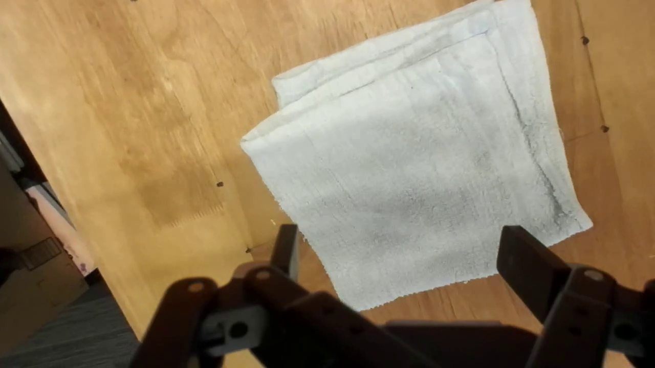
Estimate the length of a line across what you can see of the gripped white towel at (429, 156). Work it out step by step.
Physical size ≈ 22.0 cm
Edge pixels: (283, 209), (554, 112)
Apparent size = √((554 - 283)² + (209 - 112)²) = 288 px
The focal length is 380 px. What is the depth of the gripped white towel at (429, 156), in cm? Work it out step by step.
Depth = focal length · physical size / apparent size = 380 · 22.0 / 288 = 29.0 cm
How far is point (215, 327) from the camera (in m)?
0.11
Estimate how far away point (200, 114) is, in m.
0.31
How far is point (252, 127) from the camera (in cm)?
30.6
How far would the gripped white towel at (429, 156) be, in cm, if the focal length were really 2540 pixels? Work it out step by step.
Depth = focal length · physical size / apparent size = 2540 · 22.0 / 288 = 194.0 cm
